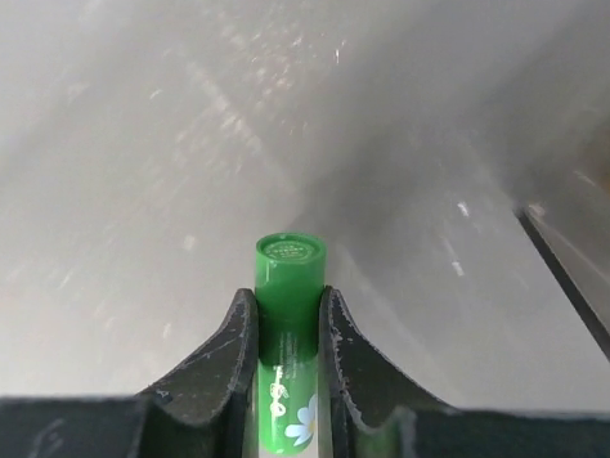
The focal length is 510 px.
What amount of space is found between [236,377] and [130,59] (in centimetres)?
11.5

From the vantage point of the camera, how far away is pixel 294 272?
0.422 ft

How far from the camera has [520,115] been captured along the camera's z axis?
0.491 ft

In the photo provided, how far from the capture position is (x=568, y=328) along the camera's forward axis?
17.5 centimetres

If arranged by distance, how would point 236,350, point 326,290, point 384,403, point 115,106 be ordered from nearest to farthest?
point 384,403 < point 236,350 < point 326,290 < point 115,106

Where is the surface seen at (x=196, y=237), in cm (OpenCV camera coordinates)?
(-3.8, 0.3, 17.9)

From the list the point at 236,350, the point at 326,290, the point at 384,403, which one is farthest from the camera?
the point at 326,290

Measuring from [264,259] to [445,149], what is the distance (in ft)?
0.223

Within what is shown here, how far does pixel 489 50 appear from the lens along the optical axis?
5.67 inches

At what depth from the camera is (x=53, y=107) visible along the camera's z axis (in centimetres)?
16.6

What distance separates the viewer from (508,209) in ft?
0.529

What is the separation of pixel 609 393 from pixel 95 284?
0.645ft

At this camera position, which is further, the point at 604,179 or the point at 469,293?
the point at 469,293

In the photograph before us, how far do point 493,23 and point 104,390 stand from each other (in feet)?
0.660

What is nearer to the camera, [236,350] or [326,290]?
[236,350]

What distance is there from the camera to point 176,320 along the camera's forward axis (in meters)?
0.194

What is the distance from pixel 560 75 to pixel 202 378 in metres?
0.129

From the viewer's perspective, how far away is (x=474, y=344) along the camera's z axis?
18.2cm

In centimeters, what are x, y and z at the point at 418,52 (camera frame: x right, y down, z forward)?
(3.3, -5.1, 14.6)

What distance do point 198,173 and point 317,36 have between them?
0.192 ft

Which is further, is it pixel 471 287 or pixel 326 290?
pixel 471 287

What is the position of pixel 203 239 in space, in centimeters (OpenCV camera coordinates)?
(-3.6, 0.4, 17.9)

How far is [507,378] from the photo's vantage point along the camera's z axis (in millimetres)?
186
